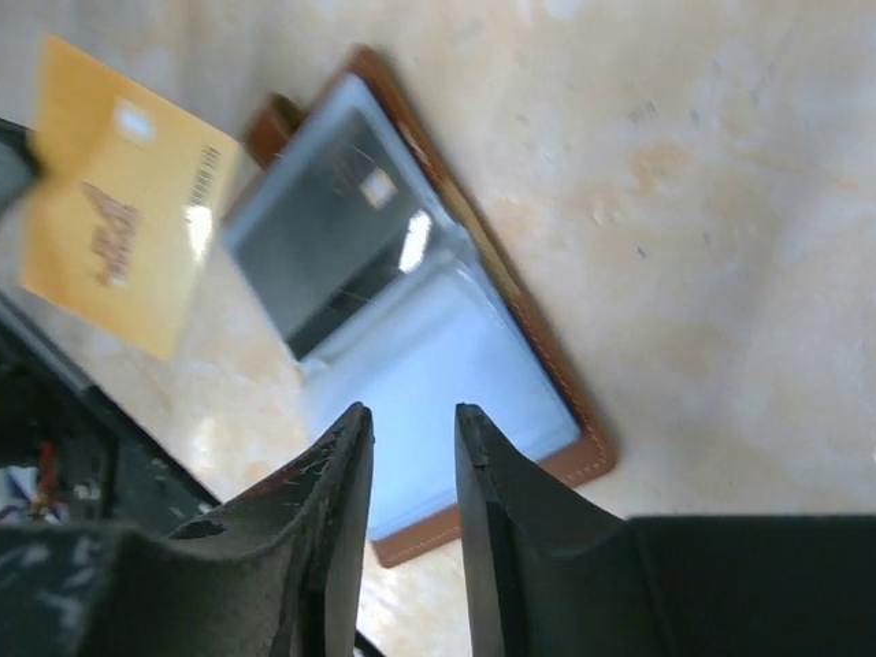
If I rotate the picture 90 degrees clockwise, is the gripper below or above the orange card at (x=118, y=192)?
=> below
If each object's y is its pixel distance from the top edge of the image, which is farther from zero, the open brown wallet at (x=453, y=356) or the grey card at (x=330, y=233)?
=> the open brown wallet
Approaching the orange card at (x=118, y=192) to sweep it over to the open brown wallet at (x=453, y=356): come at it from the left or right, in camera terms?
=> left
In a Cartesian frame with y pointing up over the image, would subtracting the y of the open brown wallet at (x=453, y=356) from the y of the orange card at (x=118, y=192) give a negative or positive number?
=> positive
